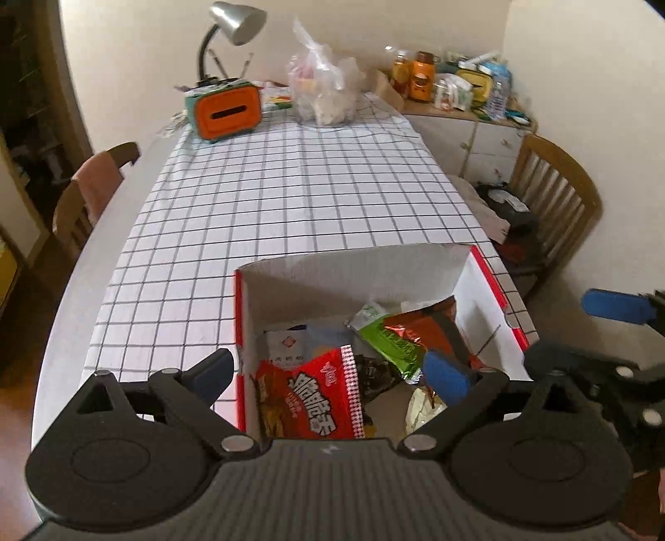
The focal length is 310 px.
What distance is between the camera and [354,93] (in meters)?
0.781

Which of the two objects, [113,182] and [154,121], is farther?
[154,121]

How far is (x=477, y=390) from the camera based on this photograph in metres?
0.081

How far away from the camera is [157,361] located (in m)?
0.356

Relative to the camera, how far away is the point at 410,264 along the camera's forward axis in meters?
0.360

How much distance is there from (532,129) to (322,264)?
1.166 m

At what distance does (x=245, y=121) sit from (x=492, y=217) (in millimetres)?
844

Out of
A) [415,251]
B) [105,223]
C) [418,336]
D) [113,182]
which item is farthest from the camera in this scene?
[113,182]

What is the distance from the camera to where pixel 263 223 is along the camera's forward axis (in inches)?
20.91

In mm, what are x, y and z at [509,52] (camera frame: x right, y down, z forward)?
(792, -989, 929)

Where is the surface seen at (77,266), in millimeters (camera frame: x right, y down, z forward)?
(-489, -21, 459)

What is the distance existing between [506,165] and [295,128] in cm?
85.0

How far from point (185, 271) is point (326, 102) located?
0.591 metres

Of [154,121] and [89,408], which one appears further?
[154,121]

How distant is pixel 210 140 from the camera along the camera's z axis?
76.1cm

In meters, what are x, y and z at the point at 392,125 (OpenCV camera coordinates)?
(0.185, -0.444, 0.830)

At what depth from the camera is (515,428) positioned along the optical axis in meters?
0.058

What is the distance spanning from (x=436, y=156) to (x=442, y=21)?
2.013ft

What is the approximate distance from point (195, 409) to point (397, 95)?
3.455 ft

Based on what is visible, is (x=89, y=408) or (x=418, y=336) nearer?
(x=89, y=408)

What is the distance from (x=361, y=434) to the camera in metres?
0.267

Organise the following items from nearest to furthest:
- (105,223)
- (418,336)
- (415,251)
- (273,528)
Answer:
(273,528)
(418,336)
(415,251)
(105,223)

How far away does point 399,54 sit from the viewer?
851 millimetres
